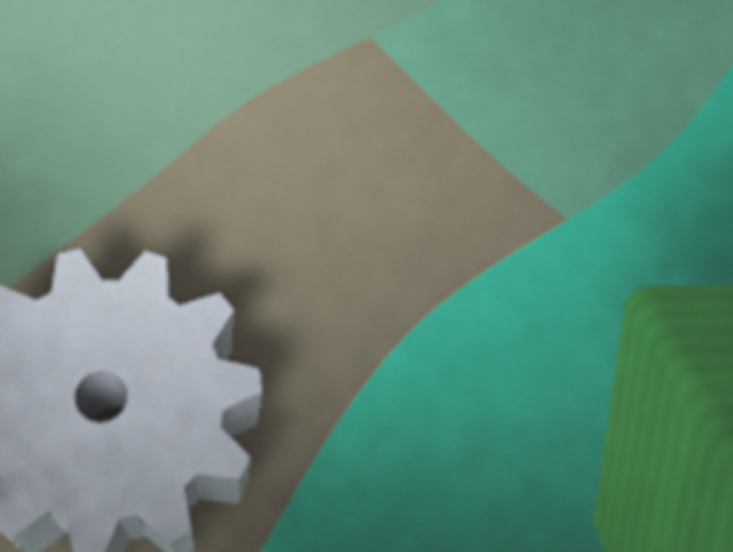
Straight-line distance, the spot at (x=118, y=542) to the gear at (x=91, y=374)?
Best guess: 22 millimeters.
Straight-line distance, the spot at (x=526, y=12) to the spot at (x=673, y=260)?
Best guess: 47 millimeters.
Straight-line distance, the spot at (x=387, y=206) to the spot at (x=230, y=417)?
Best guess: 45 millimeters.
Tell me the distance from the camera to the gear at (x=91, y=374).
Close to 148 millimeters.
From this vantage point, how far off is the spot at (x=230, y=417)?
Somewhere near 154 millimeters.
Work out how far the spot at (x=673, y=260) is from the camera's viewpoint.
183 millimeters from the camera.
